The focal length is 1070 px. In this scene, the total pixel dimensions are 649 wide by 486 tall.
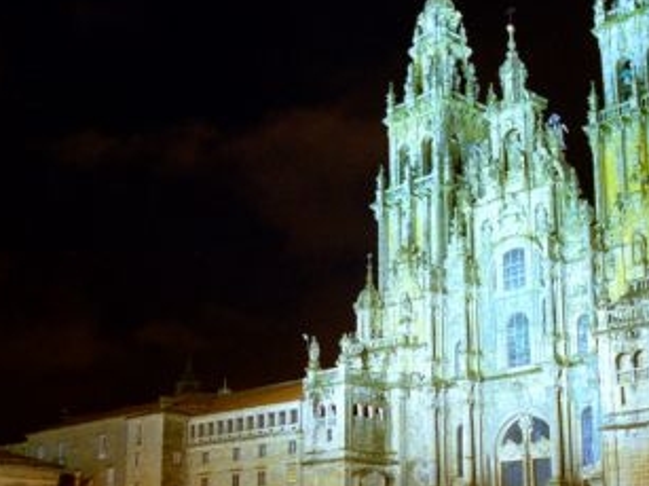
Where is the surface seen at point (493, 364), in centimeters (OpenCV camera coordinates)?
(987, 712, 6200)

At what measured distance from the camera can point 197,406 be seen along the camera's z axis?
69916mm

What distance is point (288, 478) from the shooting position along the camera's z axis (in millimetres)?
62782

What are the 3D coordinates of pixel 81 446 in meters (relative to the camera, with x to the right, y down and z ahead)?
(-17.10, 14.36, 74.01)

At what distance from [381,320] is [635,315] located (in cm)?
2034

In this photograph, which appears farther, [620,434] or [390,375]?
[390,375]

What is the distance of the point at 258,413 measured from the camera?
6566 cm

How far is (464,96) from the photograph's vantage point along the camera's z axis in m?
74.0

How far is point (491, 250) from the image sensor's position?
2524 inches

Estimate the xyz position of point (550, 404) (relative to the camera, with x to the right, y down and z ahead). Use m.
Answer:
(12.23, 8.76, 57.29)

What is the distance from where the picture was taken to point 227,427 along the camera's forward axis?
220 feet

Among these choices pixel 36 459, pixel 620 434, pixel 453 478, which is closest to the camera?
pixel 620 434

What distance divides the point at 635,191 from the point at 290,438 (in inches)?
964

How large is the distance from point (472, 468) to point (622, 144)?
20.1 m

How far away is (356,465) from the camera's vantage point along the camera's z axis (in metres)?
59.8

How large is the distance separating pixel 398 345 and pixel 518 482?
11115 mm

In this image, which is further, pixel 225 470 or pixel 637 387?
pixel 225 470

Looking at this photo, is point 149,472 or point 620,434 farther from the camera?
point 149,472

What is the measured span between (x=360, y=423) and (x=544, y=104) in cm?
2265

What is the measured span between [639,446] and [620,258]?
12588 mm

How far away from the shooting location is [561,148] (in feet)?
209

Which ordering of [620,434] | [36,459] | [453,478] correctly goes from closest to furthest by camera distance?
[620,434] → [453,478] → [36,459]

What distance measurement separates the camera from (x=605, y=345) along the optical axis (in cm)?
5080
